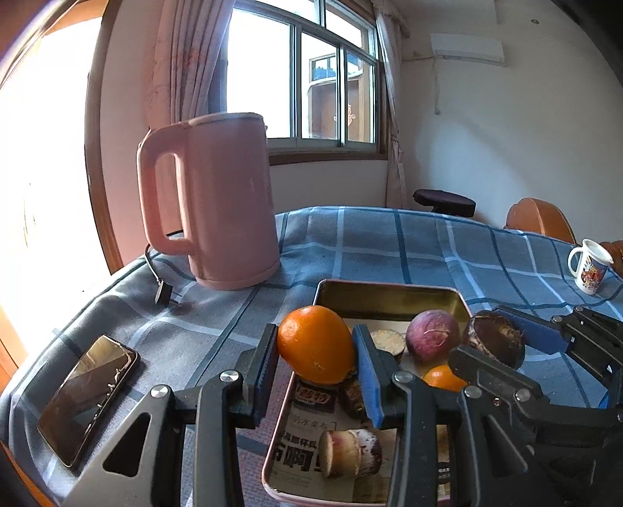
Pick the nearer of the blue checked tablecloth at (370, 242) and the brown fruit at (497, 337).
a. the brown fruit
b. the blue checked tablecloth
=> a.
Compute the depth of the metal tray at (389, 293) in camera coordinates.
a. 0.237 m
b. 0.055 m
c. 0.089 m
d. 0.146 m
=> a.
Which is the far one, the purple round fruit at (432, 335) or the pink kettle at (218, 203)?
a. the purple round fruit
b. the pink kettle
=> b.
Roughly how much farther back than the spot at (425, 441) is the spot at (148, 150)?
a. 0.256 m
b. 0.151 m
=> b.
